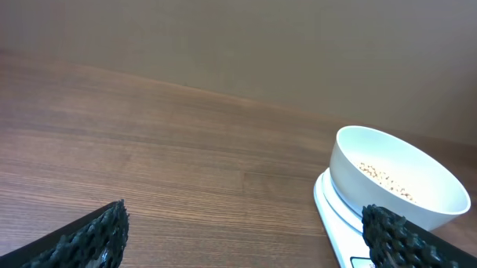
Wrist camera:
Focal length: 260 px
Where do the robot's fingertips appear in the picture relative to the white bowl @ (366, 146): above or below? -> below
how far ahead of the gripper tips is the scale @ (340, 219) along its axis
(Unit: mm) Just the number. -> 166
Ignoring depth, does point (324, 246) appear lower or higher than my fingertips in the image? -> lower
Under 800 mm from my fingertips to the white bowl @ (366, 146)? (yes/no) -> yes
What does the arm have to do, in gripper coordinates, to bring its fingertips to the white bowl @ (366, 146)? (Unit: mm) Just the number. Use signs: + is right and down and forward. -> (182, 131, 278)
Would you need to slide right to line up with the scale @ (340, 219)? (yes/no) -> yes
